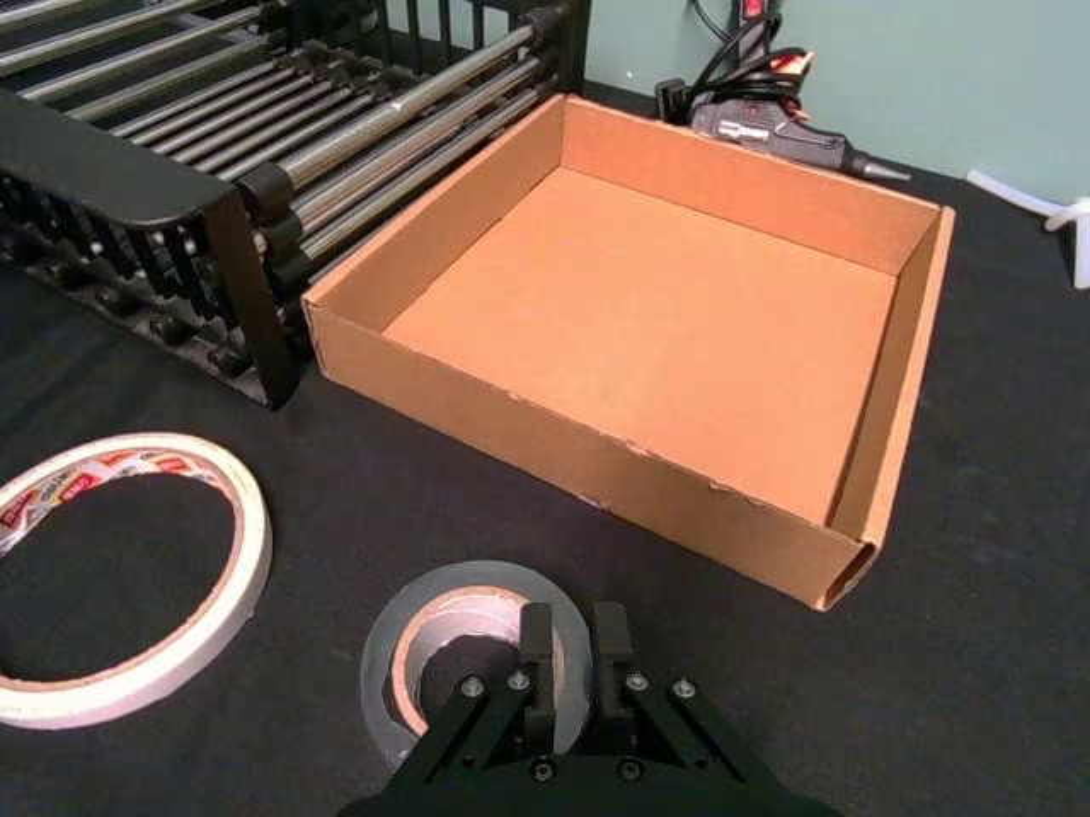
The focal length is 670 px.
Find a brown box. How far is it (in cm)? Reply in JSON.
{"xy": [886, 407], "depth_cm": 23.1}
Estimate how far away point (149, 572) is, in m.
0.207
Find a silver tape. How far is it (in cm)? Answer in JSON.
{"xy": [465, 632], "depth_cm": 19.3}
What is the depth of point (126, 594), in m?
0.202
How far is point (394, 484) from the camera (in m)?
0.233
